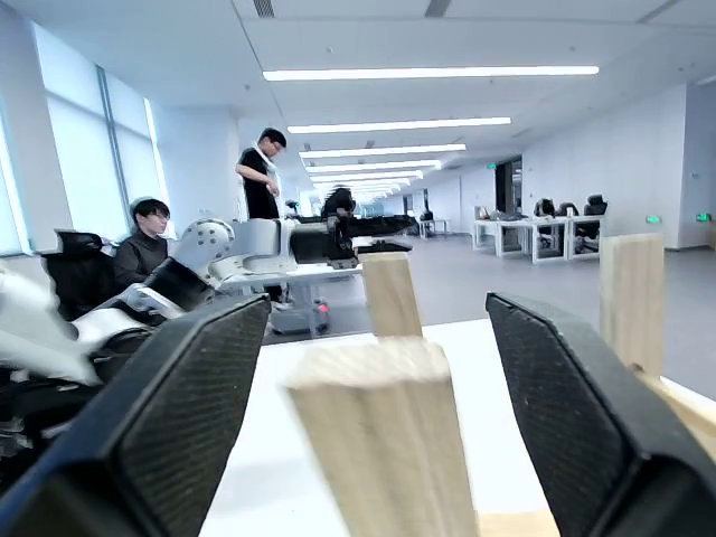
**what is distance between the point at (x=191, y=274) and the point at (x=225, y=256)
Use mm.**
41 mm

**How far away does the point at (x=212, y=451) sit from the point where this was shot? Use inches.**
2.8 in

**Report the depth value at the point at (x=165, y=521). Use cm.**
6.1 cm

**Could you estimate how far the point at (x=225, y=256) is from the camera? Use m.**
0.395 m

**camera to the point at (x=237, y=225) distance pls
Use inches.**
15.4 in

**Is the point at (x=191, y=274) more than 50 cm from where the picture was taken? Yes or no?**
no

